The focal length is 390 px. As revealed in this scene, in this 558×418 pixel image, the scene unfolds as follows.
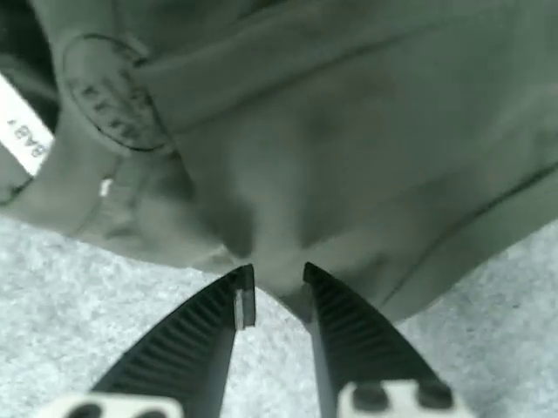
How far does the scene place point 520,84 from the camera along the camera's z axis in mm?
125

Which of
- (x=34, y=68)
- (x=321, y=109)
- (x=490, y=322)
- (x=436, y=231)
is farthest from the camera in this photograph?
(x=490, y=322)

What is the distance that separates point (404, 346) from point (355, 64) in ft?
0.265

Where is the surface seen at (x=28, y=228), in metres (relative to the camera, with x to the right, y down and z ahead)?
(-0.091, 0.007, 0.144)

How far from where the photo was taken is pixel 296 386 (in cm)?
19.8

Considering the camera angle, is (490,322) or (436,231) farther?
(490,322)

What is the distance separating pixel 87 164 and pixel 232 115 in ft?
0.143

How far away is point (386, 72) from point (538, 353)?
0.172 meters

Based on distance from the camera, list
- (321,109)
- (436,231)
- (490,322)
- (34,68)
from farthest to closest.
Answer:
1. (490,322)
2. (436,231)
3. (321,109)
4. (34,68)

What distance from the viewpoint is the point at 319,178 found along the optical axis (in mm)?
134

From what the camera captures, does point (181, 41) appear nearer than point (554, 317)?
Yes

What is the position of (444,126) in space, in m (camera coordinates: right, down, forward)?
(0.055, -0.028, 0.130)

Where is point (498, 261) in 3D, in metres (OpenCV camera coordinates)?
(0.095, 0.022, 0.170)

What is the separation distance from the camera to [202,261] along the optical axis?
14.5cm

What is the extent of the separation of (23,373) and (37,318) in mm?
36

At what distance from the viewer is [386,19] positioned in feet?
0.366

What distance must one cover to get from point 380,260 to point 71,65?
0.401 feet

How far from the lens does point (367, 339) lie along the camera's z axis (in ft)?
0.312

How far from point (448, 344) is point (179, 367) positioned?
15.1 centimetres

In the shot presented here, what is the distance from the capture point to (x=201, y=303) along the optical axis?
110 mm

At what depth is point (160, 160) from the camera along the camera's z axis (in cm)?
12.0

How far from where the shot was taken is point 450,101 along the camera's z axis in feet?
0.416

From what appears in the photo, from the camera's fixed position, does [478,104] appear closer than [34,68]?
No
